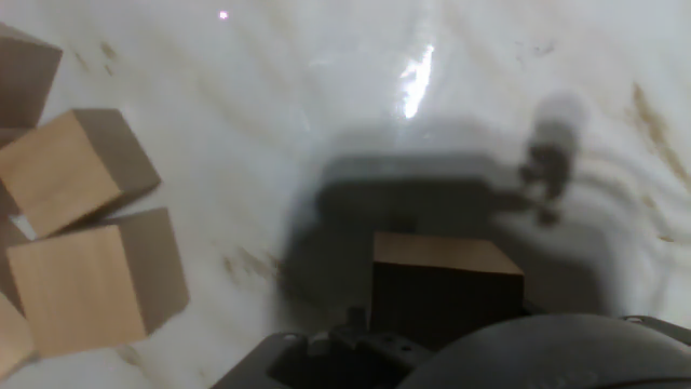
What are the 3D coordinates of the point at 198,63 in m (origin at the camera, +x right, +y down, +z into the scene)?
(-0.087, -0.075, 0.277)

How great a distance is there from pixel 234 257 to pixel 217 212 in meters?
0.03

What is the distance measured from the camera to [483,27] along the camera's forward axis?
0.27 meters

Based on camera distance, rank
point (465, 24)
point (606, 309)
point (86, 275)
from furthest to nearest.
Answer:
point (606, 309) > point (465, 24) > point (86, 275)

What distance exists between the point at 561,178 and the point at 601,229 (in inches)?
1.49

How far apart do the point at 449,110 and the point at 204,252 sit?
166 millimetres

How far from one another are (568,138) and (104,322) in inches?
10.33

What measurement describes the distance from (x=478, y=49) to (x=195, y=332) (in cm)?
23.6

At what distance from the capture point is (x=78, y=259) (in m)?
0.24

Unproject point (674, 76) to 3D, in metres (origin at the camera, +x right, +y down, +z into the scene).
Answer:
(0.175, -0.065, 0.265)

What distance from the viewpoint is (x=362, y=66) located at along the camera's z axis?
0.27 m

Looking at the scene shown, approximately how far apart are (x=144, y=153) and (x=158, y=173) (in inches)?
0.53

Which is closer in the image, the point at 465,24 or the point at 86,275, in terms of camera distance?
the point at 86,275

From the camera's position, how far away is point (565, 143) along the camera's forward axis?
27.4 centimetres

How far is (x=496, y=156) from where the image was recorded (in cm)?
27.7

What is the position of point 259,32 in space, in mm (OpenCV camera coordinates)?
(-52, -91, 273)

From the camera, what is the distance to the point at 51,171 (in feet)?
0.79

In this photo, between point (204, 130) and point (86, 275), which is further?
point (204, 130)

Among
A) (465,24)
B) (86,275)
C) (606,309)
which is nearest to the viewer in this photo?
(86,275)

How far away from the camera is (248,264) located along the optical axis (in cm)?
29.4

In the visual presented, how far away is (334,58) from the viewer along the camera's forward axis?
0.896ft

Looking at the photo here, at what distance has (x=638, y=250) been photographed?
28.1cm
